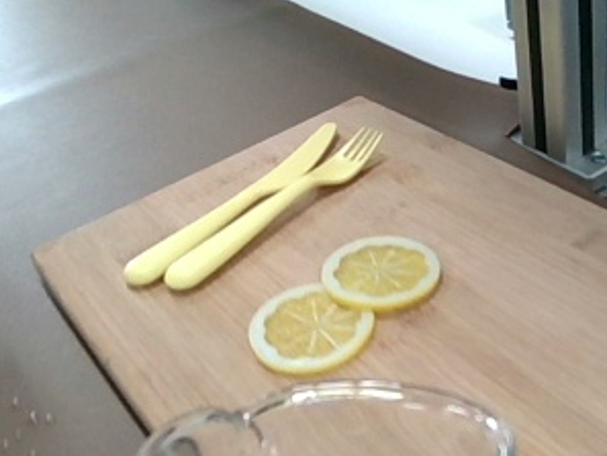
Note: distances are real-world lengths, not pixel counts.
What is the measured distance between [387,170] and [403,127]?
0.171 ft

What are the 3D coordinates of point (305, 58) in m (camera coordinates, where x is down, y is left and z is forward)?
(-0.146, -0.003, 0.684)

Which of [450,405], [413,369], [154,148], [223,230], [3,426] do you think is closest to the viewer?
[450,405]

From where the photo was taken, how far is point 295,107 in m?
0.608

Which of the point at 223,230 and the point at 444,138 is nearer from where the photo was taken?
the point at 223,230

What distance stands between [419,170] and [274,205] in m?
0.088

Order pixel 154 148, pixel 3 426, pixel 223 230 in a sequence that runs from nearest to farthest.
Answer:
pixel 3 426
pixel 223 230
pixel 154 148

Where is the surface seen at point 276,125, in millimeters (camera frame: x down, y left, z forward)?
(-75, 18, 588)

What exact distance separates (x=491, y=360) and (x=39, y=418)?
216mm

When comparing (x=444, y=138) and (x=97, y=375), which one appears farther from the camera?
(x=444, y=138)

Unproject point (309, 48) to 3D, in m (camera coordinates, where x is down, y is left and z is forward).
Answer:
(-0.158, -0.007, 0.700)

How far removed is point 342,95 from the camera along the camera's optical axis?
60.7cm

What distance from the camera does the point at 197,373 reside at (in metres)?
0.366

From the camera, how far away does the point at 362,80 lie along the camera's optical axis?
0.621 metres

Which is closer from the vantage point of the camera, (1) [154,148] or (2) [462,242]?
(2) [462,242]

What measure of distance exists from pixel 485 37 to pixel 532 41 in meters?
0.236

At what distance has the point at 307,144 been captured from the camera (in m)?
0.507

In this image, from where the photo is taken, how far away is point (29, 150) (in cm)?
64.4

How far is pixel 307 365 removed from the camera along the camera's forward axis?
0.349m

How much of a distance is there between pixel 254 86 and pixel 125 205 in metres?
0.170

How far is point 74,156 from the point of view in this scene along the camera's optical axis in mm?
617

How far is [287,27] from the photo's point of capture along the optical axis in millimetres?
754

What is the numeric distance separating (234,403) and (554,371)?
13.6 centimetres
